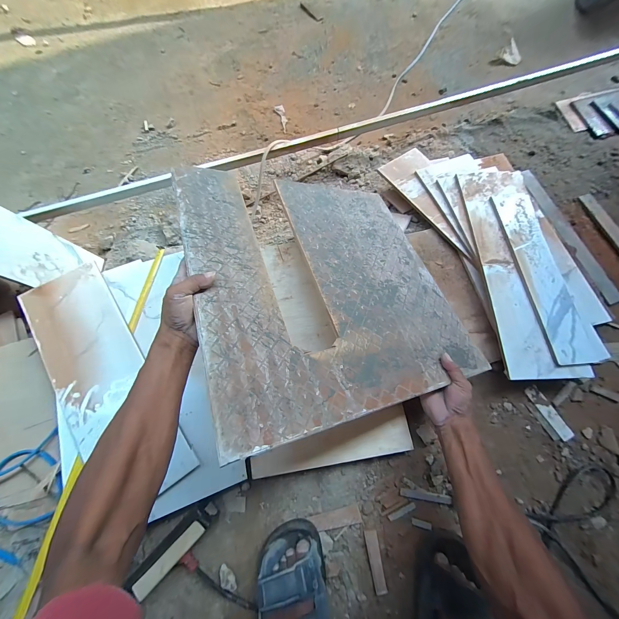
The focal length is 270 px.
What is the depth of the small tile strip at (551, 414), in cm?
53.8
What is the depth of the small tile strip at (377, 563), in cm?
45.5
